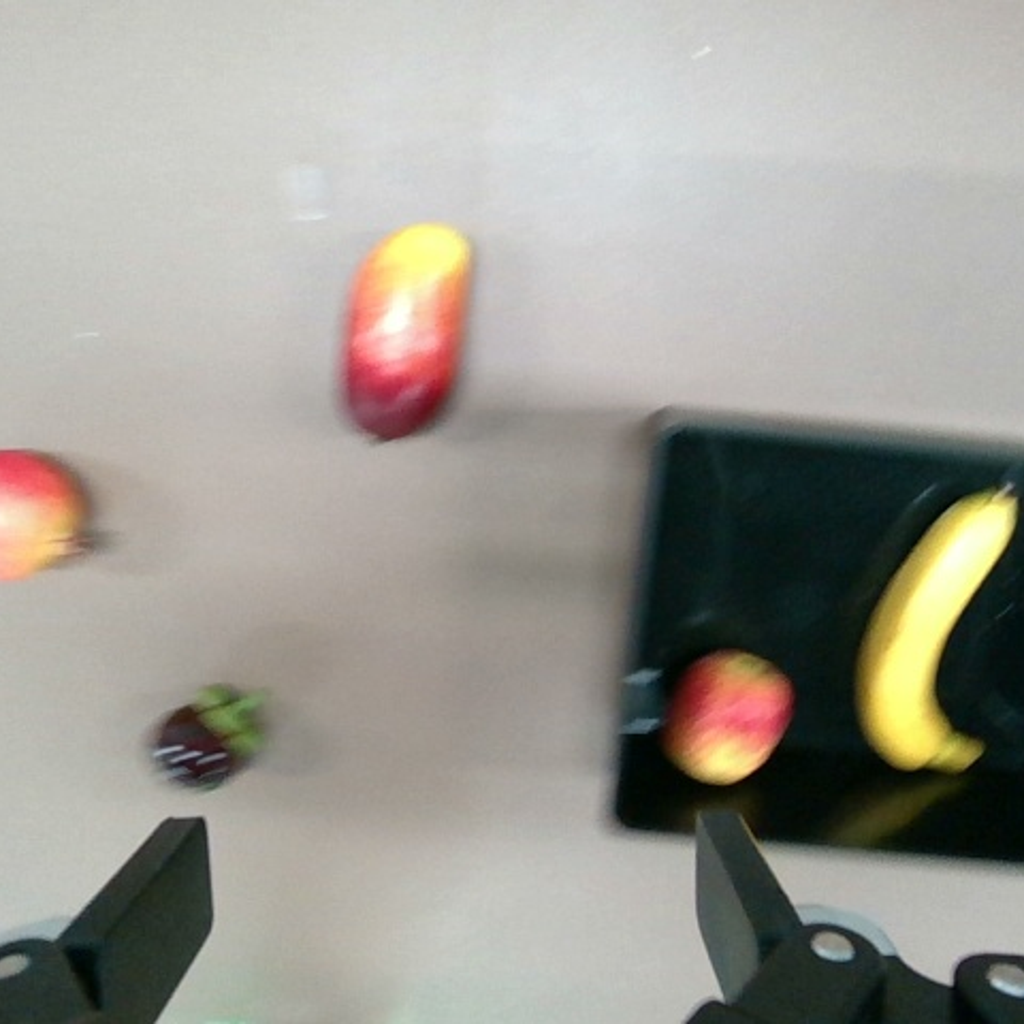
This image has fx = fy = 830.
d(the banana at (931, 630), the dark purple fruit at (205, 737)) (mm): 459
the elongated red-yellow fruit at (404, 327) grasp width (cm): 6.4
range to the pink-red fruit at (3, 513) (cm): 47.3
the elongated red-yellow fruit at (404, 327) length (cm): 11.7
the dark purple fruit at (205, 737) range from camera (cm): 53.0
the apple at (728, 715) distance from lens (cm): 49.2
